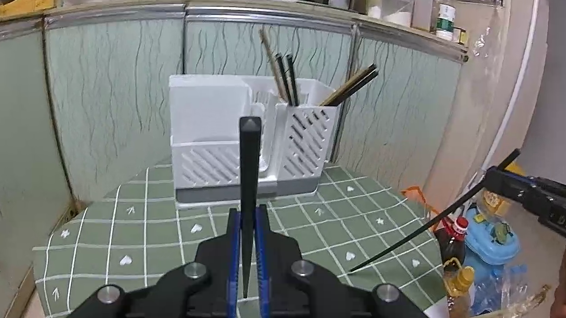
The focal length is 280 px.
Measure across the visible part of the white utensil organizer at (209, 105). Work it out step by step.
Actual span ≈ 24.1 cm
Edges: (171, 141), (332, 135)
Apparent span = √((332 − 171)² + (141 − 135)²) = 161 px
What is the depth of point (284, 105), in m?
0.372
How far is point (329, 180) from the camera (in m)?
0.516
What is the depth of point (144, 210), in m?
0.395
